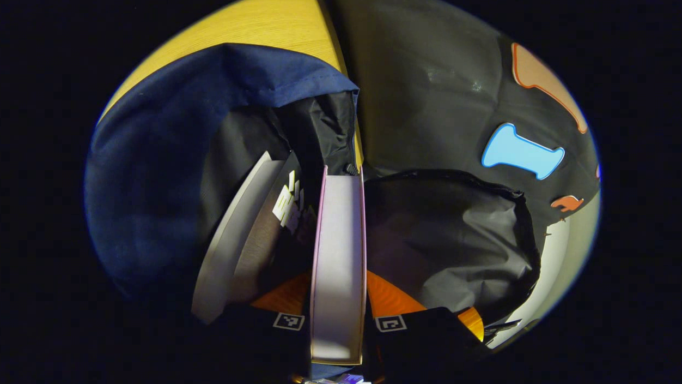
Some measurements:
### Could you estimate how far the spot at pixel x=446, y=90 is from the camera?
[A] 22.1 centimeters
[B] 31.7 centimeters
[A]

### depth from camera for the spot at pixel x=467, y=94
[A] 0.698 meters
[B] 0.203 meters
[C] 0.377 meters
[B]

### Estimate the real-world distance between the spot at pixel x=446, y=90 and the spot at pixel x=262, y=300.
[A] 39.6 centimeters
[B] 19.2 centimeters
[A]

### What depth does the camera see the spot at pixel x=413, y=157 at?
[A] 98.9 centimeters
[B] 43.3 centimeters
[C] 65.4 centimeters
[B]

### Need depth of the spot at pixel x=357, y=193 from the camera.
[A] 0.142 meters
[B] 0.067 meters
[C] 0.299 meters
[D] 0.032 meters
[A]

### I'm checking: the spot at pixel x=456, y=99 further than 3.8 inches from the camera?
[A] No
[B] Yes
[B]

